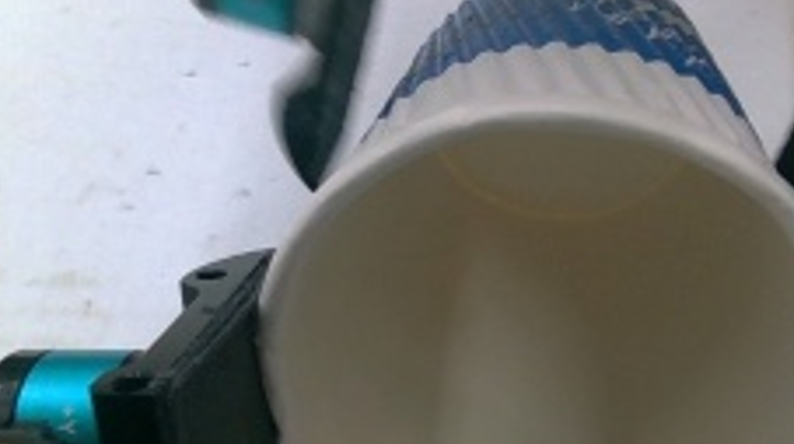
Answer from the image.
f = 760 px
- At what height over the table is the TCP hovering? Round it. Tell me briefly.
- The tips are 4 inches up.
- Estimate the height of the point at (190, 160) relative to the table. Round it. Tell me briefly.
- It's 0 inches up.
